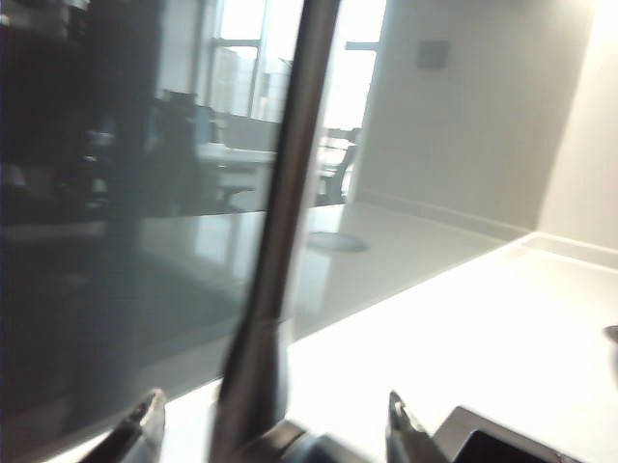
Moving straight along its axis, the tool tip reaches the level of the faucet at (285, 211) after 12 centimeters.
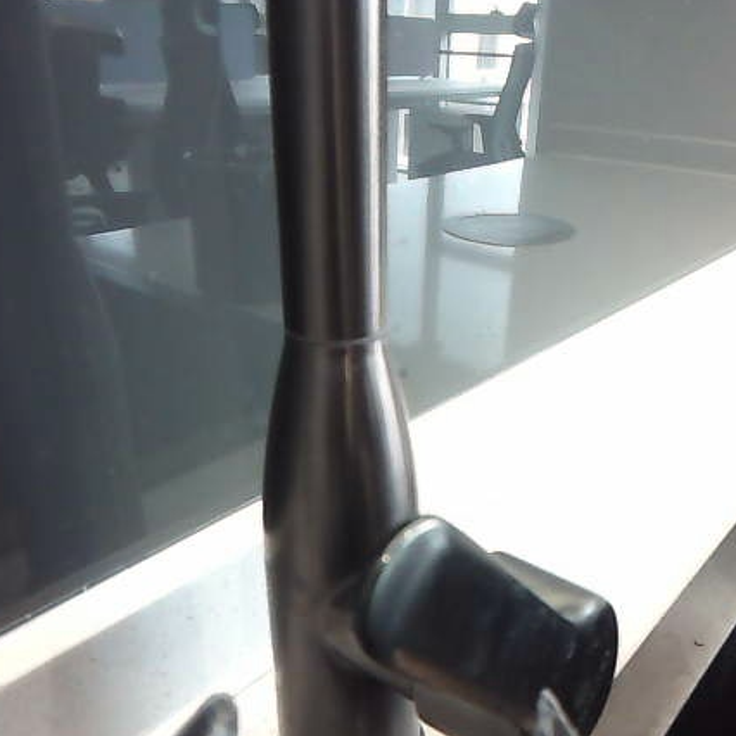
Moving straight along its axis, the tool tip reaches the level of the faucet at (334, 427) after 9 centimeters.
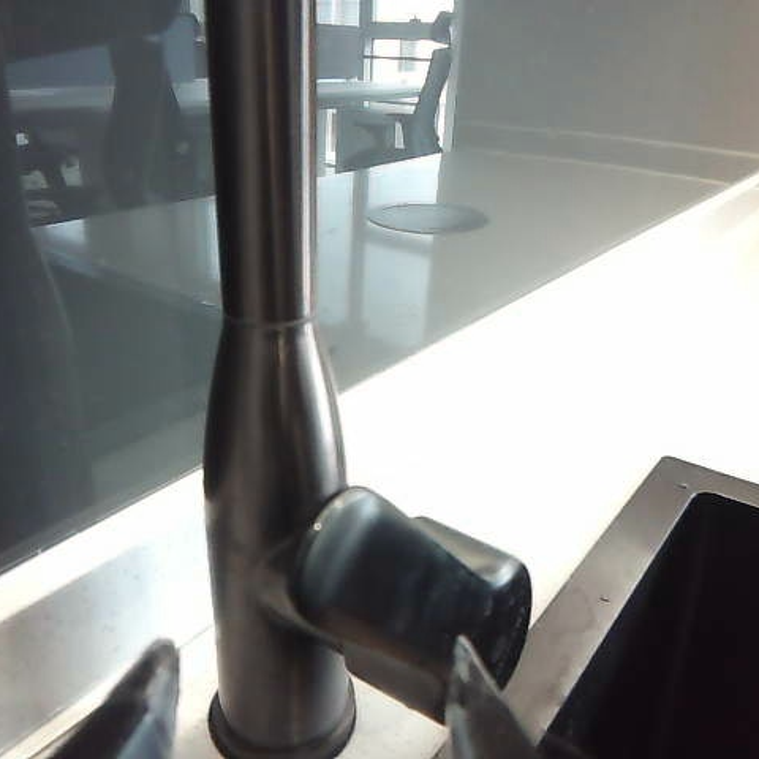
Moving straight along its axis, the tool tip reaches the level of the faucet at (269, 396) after 9 centimeters.
